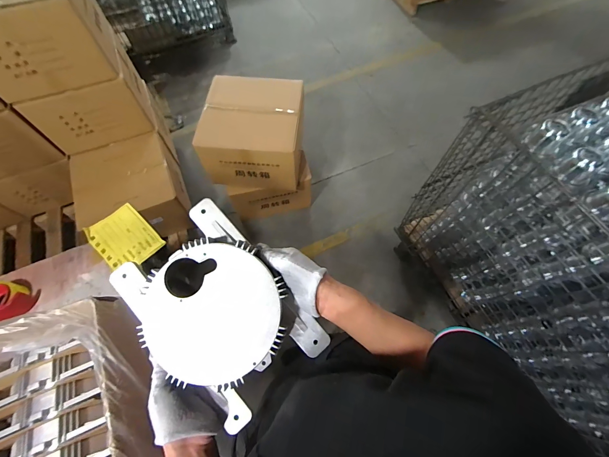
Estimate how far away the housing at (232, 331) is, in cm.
39.5
